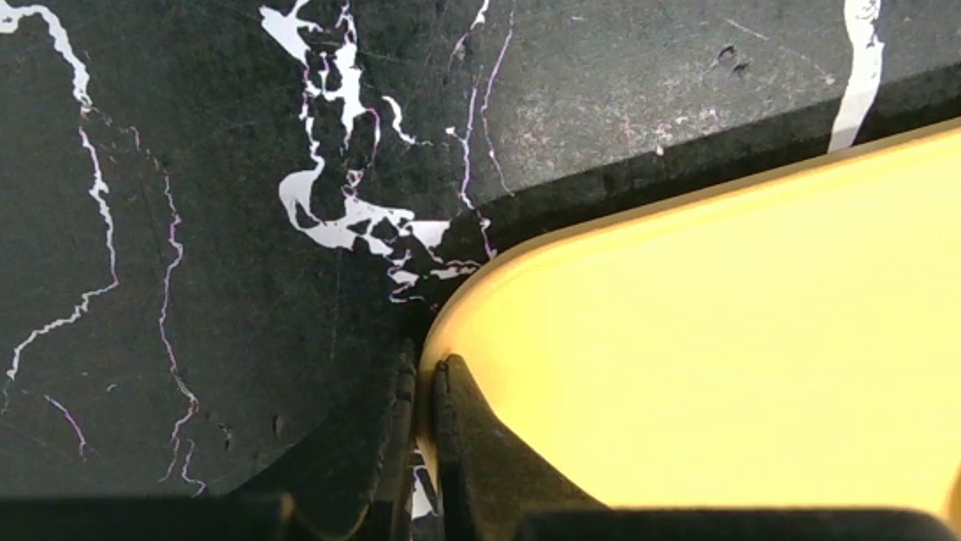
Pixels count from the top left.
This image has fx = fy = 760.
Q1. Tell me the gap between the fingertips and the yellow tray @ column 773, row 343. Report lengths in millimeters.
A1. 71 mm

